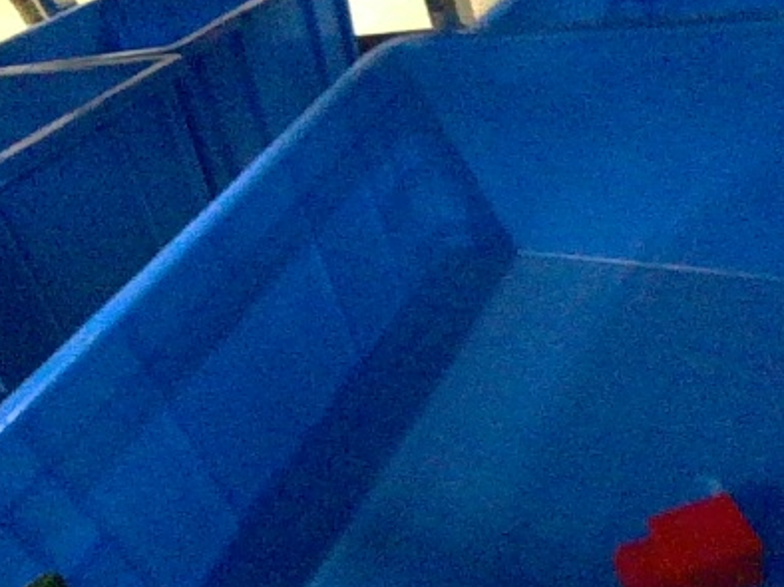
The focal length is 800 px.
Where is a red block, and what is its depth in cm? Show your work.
Pixel: (689, 550)
Endpoints: (618, 577), (757, 535)
Apparent size = √((757 - 618)² + (577 - 535)²) = 145 px
Physical size ≈ 6.1 cm
Depth = focal length × physical size / apparent size = 800 × 6.1 / 145 = 33.7 cm
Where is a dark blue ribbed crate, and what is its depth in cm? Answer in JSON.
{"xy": [190, 452], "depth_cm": 40.9}
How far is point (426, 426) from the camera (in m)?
0.480
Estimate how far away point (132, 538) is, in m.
0.383
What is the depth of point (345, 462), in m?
0.474
